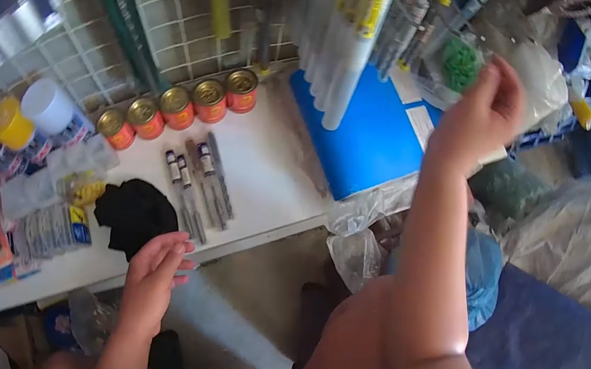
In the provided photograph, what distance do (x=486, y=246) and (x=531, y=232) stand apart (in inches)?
7.80

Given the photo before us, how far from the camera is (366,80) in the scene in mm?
531

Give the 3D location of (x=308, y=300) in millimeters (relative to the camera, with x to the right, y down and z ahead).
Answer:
(40, 316, 840)

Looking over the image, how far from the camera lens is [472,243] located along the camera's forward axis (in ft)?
2.199

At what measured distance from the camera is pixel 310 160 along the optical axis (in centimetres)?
53.4

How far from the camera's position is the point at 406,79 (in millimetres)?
557

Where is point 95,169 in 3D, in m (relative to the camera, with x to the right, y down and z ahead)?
(-0.324, -0.033, 0.454)

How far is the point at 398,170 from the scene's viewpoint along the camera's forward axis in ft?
1.701

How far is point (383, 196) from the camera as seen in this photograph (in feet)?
1.765

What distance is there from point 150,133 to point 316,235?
0.570 m

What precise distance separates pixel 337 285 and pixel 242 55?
65.3cm

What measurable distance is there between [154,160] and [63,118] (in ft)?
0.595

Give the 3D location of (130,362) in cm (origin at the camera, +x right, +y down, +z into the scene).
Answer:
(-19.2, 20.5, 29.8)

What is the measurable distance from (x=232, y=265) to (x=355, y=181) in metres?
0.478

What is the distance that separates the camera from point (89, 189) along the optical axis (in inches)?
18.12

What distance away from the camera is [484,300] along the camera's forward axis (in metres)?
0.585

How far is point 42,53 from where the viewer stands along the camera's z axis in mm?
325
